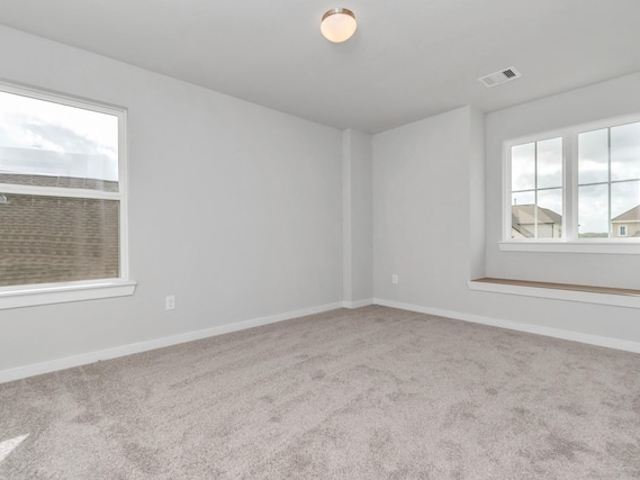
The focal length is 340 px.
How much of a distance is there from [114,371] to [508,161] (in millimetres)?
4506

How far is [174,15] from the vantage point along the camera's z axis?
7.24 ft

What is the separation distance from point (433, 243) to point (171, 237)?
302cm

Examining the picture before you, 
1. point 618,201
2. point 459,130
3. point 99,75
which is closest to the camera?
point 99,75

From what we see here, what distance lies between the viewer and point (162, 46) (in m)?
2.55

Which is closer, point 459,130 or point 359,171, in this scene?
point 459,130

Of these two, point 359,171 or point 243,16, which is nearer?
point 243,16

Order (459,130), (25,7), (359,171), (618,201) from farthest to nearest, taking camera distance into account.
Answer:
(359,171), (459,130), (618,201), (25,7)

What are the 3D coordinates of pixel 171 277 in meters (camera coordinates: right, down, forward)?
(-1.37, 0.34, 3.04)

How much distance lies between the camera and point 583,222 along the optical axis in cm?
353

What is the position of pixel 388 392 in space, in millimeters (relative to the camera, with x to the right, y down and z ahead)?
(431, 968, 2142)

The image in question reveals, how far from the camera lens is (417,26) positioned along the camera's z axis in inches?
93.9

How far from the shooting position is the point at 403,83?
3.28 m

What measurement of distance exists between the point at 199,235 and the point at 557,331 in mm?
3575

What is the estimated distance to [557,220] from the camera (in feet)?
12.2

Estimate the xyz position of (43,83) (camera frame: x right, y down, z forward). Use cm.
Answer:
(-204, -115, 241)

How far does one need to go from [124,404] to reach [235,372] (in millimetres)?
728

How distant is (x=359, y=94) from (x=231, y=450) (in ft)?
10.7

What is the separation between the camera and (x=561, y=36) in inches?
99.6

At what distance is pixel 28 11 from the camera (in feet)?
6.96

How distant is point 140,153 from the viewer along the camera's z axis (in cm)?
286

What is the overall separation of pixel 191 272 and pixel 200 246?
0.26 meters
